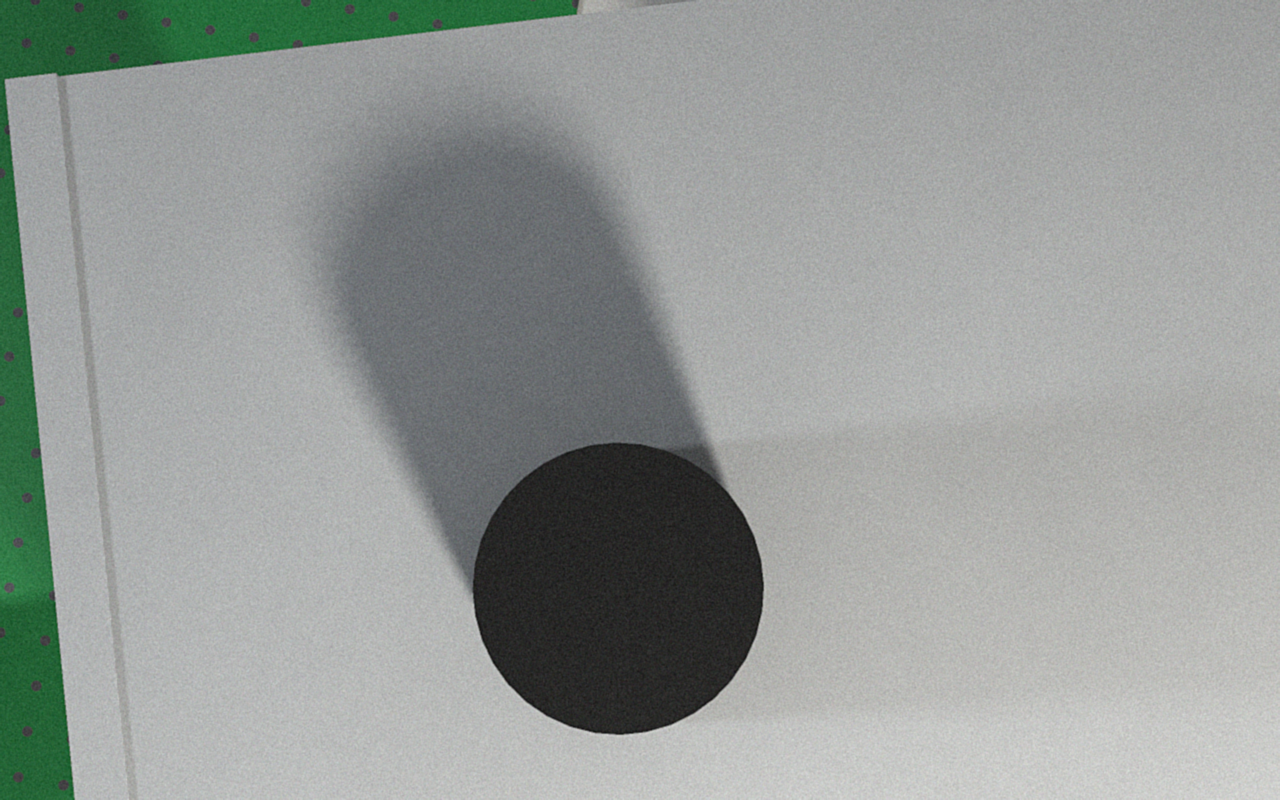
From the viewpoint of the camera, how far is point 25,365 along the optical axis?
0.711 m

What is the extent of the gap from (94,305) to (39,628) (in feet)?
1.112

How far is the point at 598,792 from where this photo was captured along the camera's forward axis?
382mm

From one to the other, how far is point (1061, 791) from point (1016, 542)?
0.141ft

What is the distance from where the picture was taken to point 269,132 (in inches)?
15.46

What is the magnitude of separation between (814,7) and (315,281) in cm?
10.0

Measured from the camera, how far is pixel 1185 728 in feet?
1.257

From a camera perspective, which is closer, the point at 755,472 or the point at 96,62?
the point at 755,472

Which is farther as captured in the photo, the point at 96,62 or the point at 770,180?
the point at 96,62

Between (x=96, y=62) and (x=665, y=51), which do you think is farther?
(x=96, y=62)

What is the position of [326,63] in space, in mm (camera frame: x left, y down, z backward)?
(55, -59, -394)

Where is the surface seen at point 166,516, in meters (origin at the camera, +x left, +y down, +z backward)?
(0.082, 0.020, -0.387)

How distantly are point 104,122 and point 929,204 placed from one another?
0.145 metres

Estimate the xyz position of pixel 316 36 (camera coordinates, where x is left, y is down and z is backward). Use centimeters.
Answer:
(10.4, -11.7, -72.0)

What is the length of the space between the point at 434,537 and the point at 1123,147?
0.138 m

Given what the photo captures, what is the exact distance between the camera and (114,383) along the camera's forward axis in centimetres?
38.9

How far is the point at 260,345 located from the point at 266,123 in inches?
1.54

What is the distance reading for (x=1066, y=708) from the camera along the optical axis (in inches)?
15.10

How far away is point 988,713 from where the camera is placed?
0.383 m

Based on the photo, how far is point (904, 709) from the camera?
38.3 centimetres

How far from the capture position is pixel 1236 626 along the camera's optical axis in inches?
15.14
